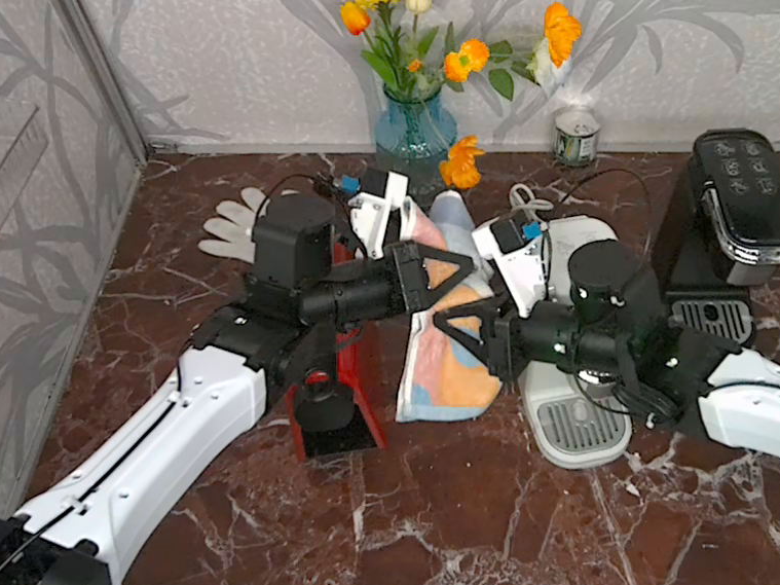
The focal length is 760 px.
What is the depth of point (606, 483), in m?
0.888
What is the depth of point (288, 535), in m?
0.854
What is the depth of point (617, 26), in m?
1.106
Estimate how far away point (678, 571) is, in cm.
82.7
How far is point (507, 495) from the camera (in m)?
0.885
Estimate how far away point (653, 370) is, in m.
0.618
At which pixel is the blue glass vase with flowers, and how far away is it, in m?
(414, 128), 1.068 m
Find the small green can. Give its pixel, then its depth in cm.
(577, 135), 118.0 cm
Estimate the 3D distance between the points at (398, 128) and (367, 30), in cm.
14.1
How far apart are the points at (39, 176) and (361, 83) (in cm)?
46.5
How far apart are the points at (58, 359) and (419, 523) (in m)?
0.560
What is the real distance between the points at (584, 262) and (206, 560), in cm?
55.5
